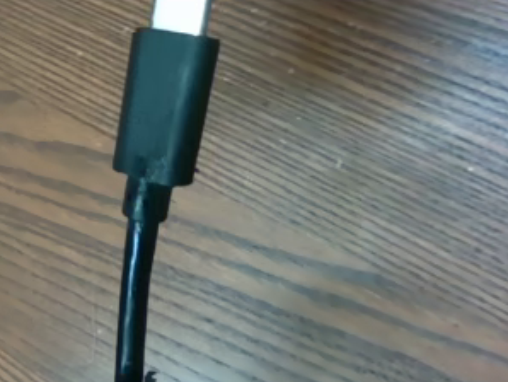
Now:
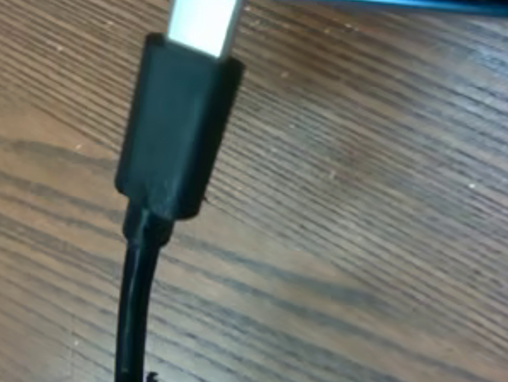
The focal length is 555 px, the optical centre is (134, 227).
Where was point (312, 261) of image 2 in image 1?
[322, 245]
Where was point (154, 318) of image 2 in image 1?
[172, 303]
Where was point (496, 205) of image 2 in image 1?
[494, 186]
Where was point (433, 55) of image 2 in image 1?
[431, 48]
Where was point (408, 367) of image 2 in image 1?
[416, 343]
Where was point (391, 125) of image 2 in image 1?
[392, 114]
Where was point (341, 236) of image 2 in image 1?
[349, 220]
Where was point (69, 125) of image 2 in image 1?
[89, 125]
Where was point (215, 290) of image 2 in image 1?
[231, 276]
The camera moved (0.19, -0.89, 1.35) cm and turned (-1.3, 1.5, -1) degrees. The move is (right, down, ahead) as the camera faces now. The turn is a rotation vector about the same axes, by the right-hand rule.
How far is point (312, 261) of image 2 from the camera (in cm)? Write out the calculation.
Match in image 1: (322, 245)
Lens distortion: small
Without the rotation = (322, 245) rotated by (1.3, -1.5, 1) degrees = (306, 235)
Shift in y = 235 − 261 = -26 px
Pixels from centre = 235 − 227 = 8 px
Depth = (focal length × move down − pixels from centre × move ahead) / shift = (555 × (-0.89) − 8 × 1.35) / (-26) = (-493.95 − 10.8) / (-26) = -504.75 / (-26) = 19.4 cm
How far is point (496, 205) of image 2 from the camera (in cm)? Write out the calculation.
Match in image 1: (494, 186)
Lens distortion: small
Without the rotation = (494, 186) rotated by (1.3, -1.5, 1) degrees = (475, 180)
Shift in y = 180 − 205 = -25 px
Pixels from centre = 180 − 227 = -47 px
Depth = (focal length × move down − pixels from centre × move ahead) / shift = (555 × (-0.89) − (-47) × 1.35) / (-25) = (-493.95 − (-63.45)) / (-25) = -430.5 / (-25) = 17.2 cm
